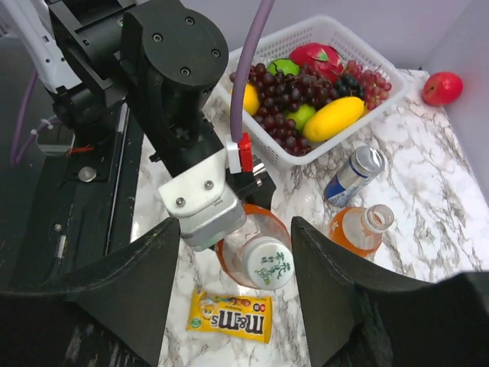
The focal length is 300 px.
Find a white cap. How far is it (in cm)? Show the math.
Pixel: (267, 264)
Edge pixels: (249, 244), (287, 282)
Apparent size = √((287 - 249)² + (282 - 244)²) = 54 px
Actual size ≈ 3.2 cm
Depth = focal length · actual size / apparent size = 300 · 3.2 / 54 = 17.8 cm
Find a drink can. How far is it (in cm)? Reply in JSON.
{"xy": [365, 164], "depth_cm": 45.4}
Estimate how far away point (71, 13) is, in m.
0.20
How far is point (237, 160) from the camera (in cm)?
17.7
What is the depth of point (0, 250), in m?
0.46
